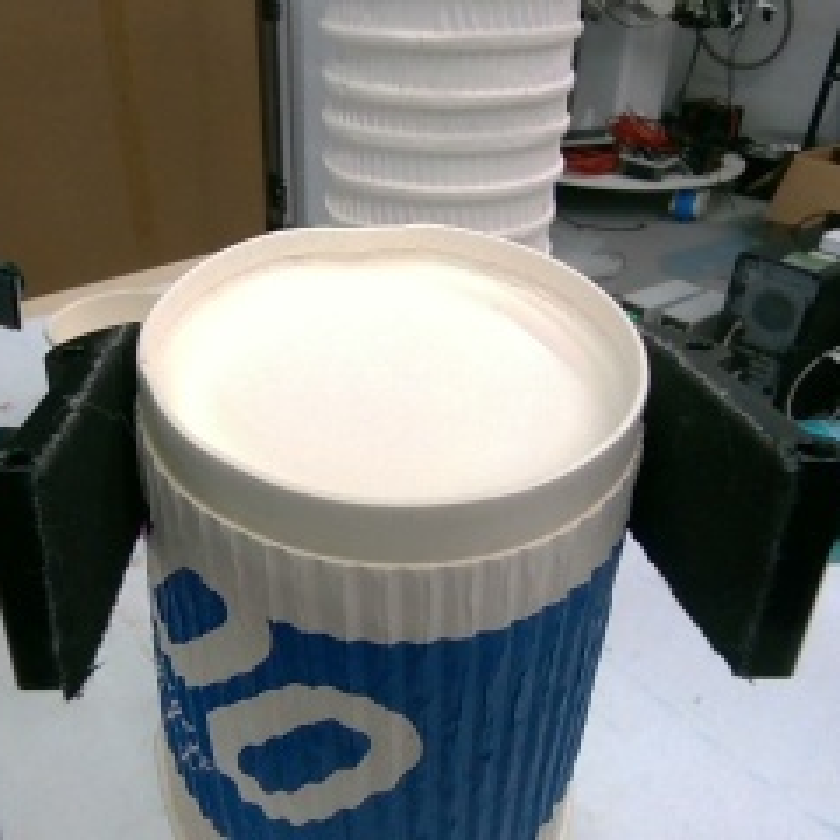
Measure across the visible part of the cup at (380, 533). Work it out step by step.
True size ≈ 5.3 cm
Edges: (152, 533), (621, 533)
Size in pixels = 621 - 152 = 469 px
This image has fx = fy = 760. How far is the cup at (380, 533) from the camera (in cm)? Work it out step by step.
Depth = focal length · true size / size in pixels = 760 · 5.3 / 469 = 8.6 cm
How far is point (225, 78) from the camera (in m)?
1.969
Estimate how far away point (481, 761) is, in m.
0.088
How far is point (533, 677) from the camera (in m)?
0.086
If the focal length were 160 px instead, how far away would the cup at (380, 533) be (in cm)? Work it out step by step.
Depth = focal length · true size / size in pixels = 160 · 5.3 / 469 = 1.8 cm
